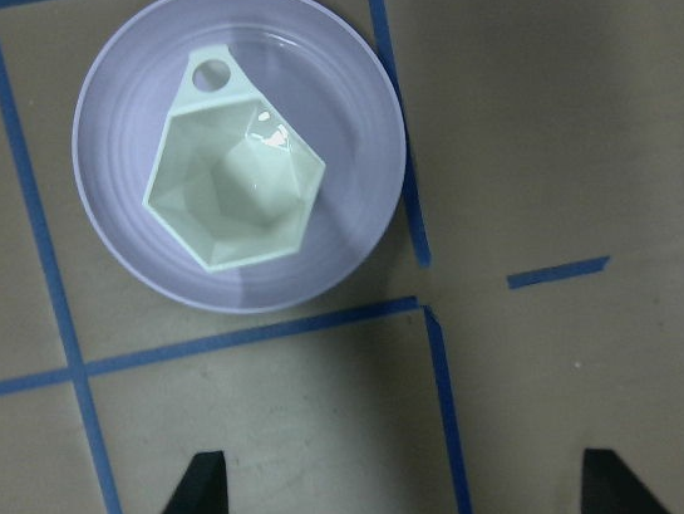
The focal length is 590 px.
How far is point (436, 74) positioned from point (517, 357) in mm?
205

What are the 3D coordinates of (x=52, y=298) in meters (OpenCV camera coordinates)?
(-0.191, 0.027, 0.396)

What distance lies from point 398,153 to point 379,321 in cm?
11.5

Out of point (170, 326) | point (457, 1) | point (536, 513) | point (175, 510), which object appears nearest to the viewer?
point (175, 510)

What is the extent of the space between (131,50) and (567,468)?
0.42 m

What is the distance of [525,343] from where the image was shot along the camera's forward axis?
0.41 metres

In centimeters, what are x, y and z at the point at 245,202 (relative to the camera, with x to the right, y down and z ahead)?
(-6.3, -3.5, 38.4)

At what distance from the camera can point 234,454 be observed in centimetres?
42.2

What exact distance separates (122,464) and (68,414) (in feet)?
0.17

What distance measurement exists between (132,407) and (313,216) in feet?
0.60

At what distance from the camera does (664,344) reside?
1.374 ft

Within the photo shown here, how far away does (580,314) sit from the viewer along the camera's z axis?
1.351 feet

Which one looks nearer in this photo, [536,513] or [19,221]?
[19,221]

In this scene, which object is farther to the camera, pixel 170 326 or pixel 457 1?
pixel 170 326

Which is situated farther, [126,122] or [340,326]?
[340,326]

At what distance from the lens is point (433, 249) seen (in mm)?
399

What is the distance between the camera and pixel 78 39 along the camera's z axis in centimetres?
36.4

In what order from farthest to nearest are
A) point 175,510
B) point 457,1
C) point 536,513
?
1. point 536,513
2. point 457,1
3. point 175,510

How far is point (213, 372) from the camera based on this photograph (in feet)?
1.34

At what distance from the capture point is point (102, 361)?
406mm

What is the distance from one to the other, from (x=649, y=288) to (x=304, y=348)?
0.815ft

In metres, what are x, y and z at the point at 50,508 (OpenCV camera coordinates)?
(-0.204, 0.176, 0.425)

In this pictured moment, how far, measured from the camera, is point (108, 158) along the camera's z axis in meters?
0.38
